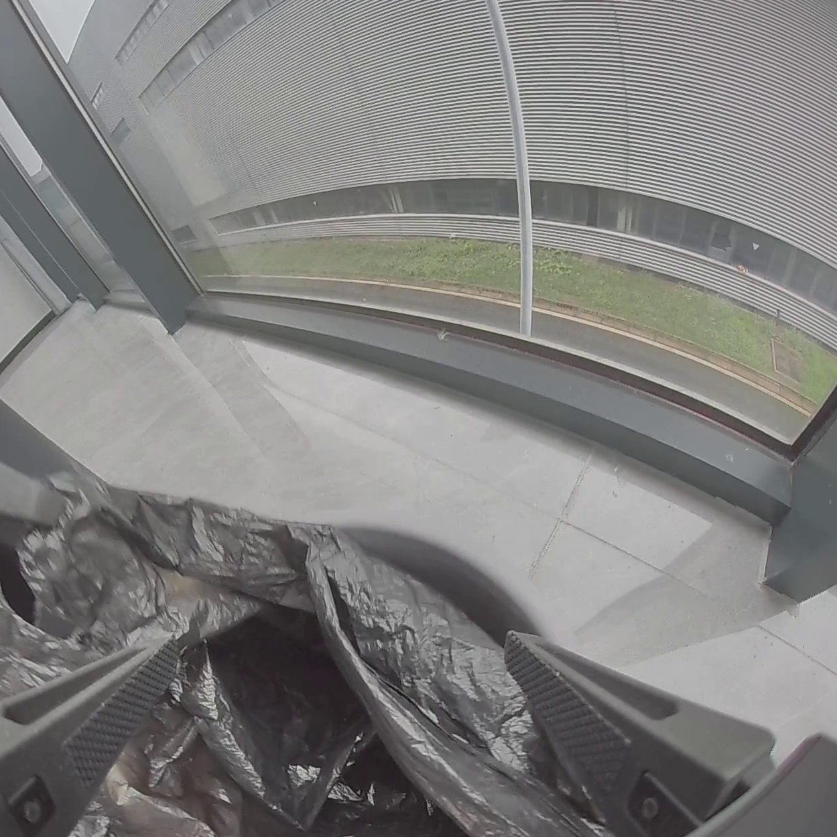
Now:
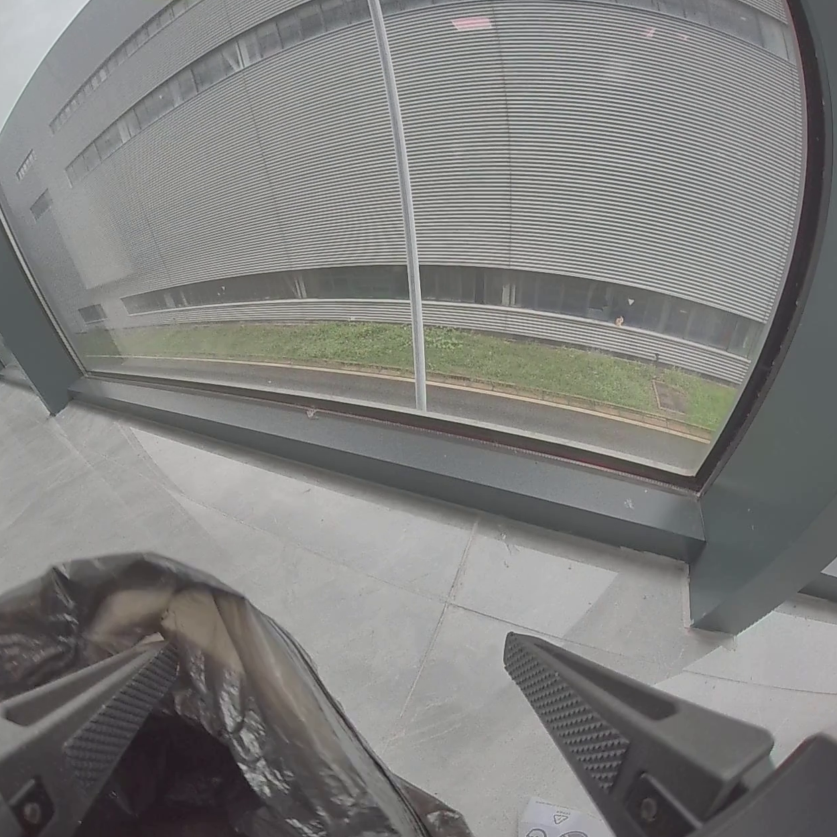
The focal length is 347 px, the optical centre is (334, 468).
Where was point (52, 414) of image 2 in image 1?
[170, 333]
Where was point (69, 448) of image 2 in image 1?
[191, 365]
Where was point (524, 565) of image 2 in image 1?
[629, 497]
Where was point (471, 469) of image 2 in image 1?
[593, 402]
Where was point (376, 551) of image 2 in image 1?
[499, 467]
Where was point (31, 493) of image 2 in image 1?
[159, 405]
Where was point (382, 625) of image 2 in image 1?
[501, 531]
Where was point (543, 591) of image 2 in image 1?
[643, 522]
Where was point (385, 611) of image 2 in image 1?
[505, 520]
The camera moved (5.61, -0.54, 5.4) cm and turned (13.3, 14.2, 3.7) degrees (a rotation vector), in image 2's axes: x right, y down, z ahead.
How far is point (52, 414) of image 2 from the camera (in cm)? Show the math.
Same point in image 1: (170, 333)
Lens distortion: too large to triangulate
Depth by eye ≈ 85.5 cm
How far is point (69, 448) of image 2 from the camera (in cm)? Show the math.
Same point in image 1: (191, 365)
Lens distortion: too large to triangulate
Depth by eye ≈ 69.1 cm
